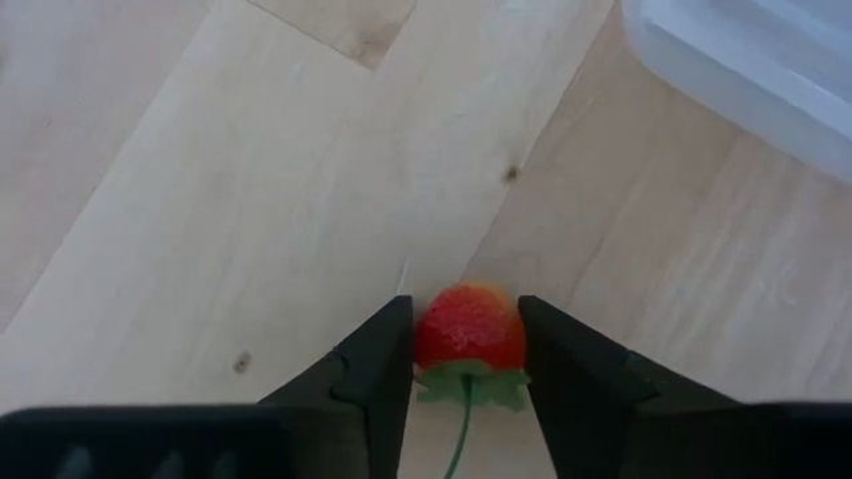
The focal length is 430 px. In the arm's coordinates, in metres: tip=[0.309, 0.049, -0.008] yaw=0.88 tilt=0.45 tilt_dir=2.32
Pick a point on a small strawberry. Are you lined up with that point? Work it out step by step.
Small strawberry: pixel (469, 331)
Going straight down, the gripper lands at: (469, 318)
Gap right in the image ≈ -0.003 m
Gap up in the image ≈ -0.001 m
Image right, in the arm's axes = (cos(yaw), sin(yaw)) = (cos(0.88), sin(0.88)) = (0.637, 0.771)
Image up, in the arm's axes = (-sin(yaw), cos(yaw)) = (-0.771, 0.637)
Move = gap right × image right + gap up × image up = -0.003 × (0.637, 0.771) + (-0.001) × (-0.771, 0.637) = (-0.001, -0.003) m
Goal = tip + move = (0.309, 0.049) + (-0.001, -0.003) = (0.308, 0.046) m
Distance to move = √((-0.001)² + (-0.003)²) = 0.003 m
Lined up (within 0.02 m)? 0.003 < 0.02, so yes
